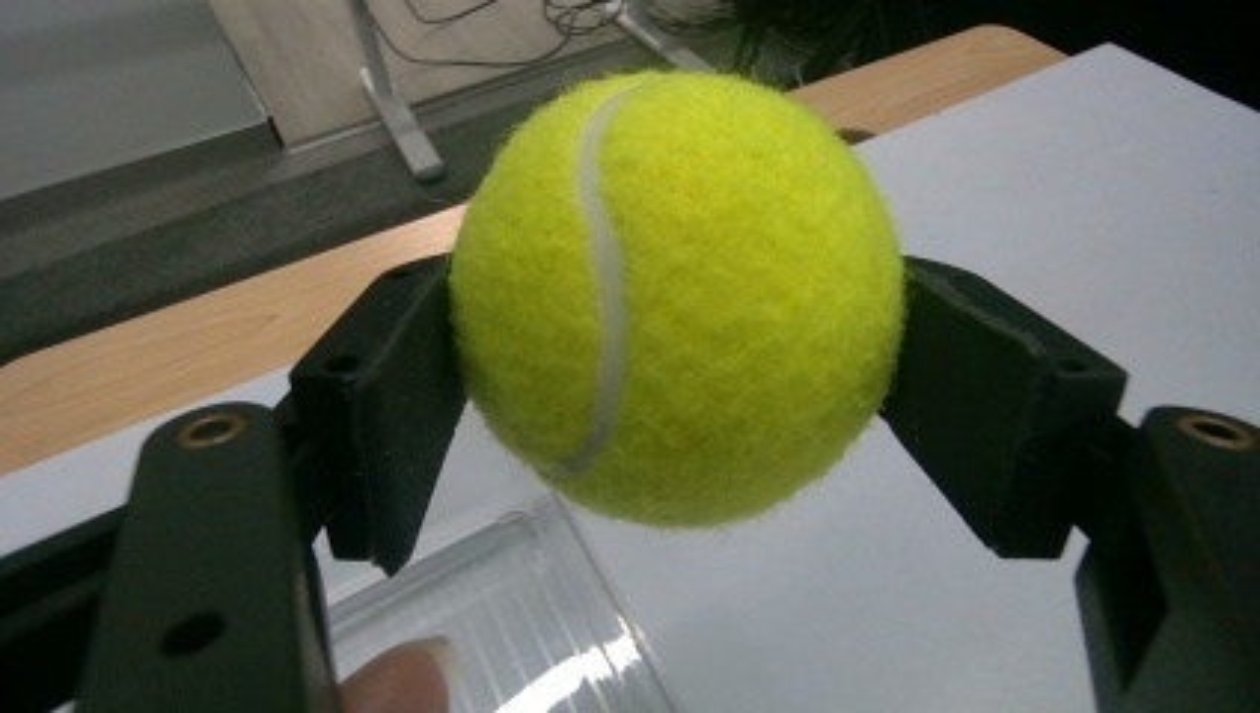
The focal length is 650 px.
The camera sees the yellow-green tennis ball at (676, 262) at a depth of eight centimetres.
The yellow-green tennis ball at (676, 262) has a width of seven centimetres.
